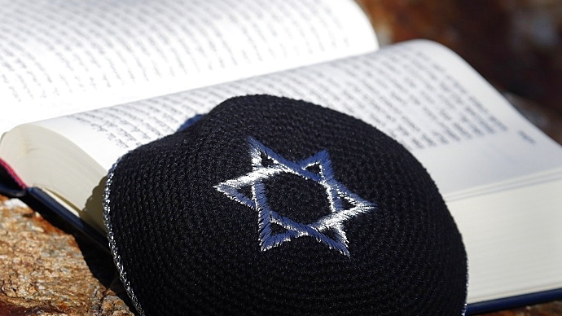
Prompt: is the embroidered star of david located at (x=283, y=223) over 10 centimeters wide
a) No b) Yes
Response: a) No

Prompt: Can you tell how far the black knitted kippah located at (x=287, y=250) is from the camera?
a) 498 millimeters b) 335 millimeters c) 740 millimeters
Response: a) 498 millimeters

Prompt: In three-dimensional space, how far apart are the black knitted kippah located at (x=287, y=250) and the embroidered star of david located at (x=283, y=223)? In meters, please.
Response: 0.012 meters

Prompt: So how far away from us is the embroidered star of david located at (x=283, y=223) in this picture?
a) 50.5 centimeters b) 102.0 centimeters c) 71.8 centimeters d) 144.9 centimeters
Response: a) 50.5 centimeters

